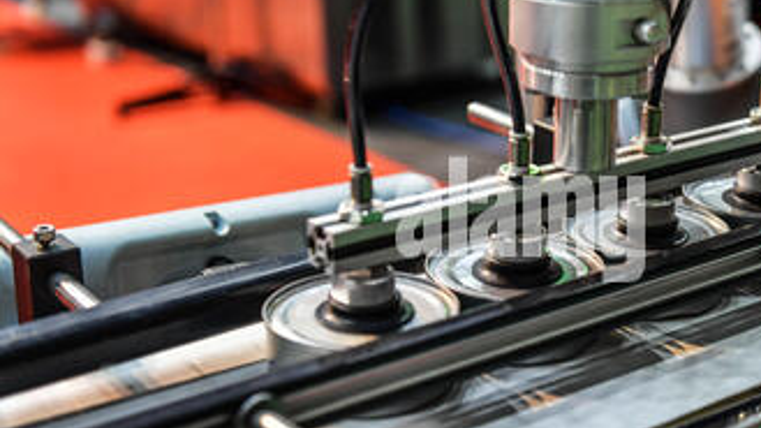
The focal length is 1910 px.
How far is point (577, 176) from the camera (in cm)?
86.4
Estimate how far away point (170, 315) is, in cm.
85.3
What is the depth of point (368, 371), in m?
0.786
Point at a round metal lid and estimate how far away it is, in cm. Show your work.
Pixel: (324, 338)
Edges: (267, 325), (456, 299)
Apparent size = √((456 - 267)² + (325 - 299)²) = 191 px
Real size ≈ 8.6 cm
Depth = focal length × real size / apparent size = 1910 × 8.6 / 191 = 86.0 cm
